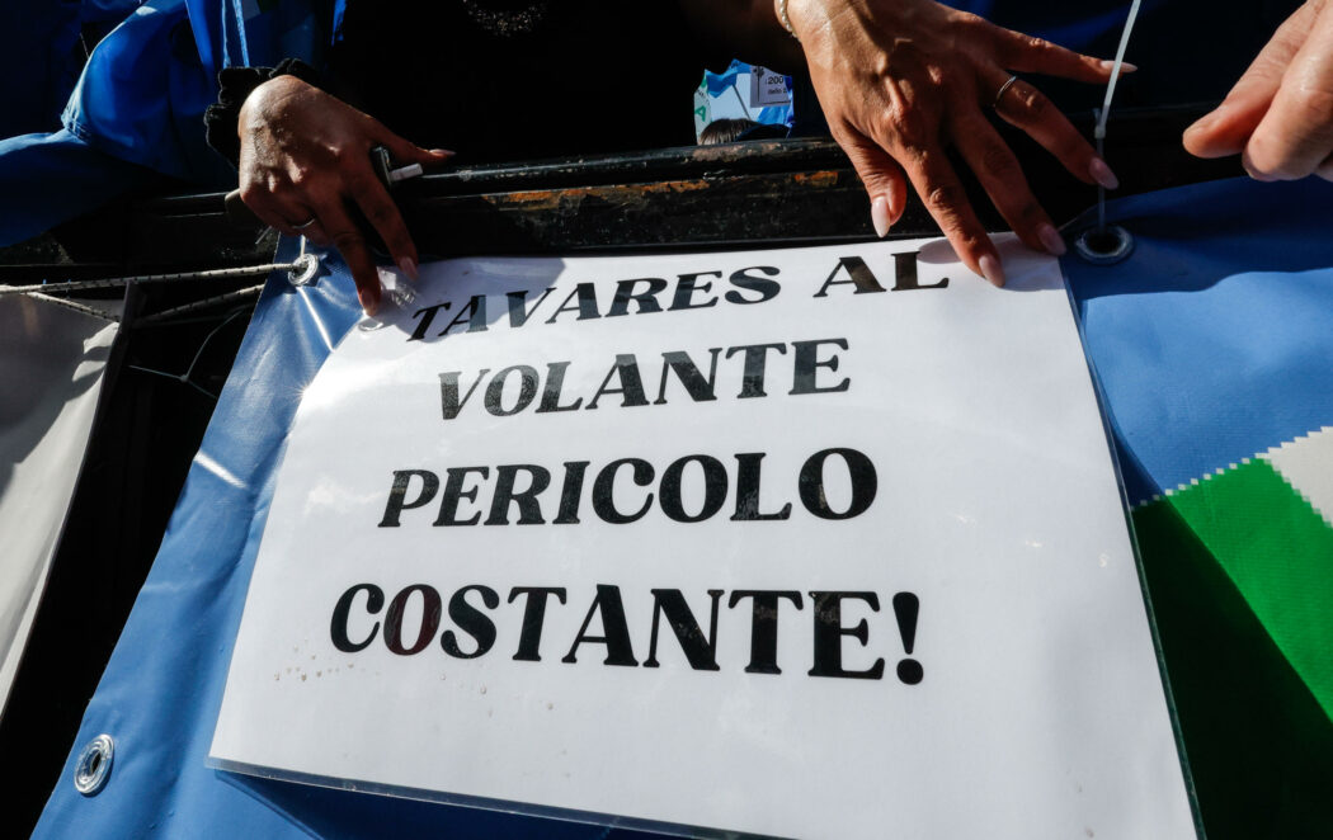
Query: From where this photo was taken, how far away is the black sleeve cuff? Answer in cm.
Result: 51 centimetres.
